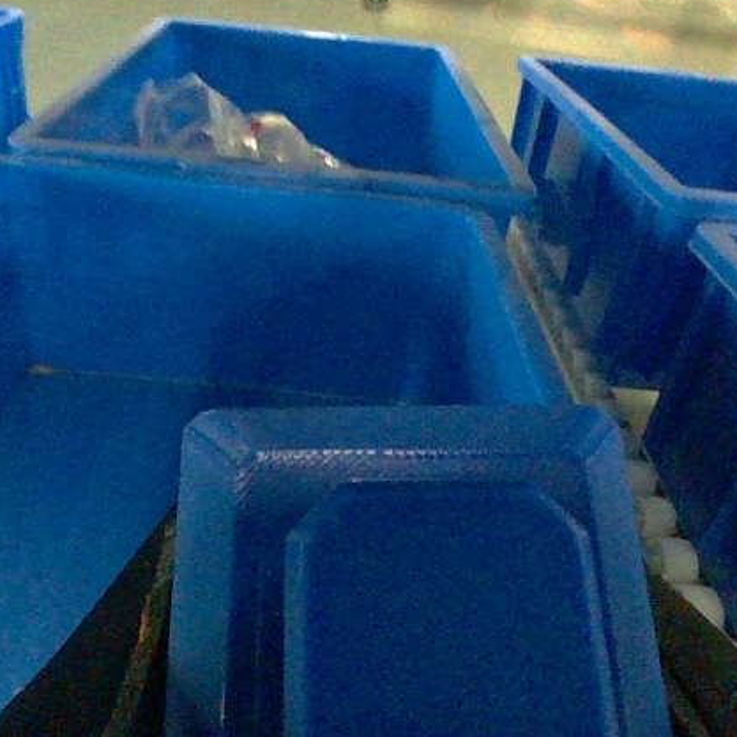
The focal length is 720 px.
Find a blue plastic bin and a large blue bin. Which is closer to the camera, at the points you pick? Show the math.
Blue plastic bin: pixel (635, 154), depth ≈ 54.9 cm
Large blue bin: pixel (423, 575), depth ≈ 6.5 cm
Compare the depths: 6.5 < 54.9
Closer: large blue bin
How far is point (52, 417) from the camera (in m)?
0.483
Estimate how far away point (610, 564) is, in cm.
6.6
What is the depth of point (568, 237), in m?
0.698
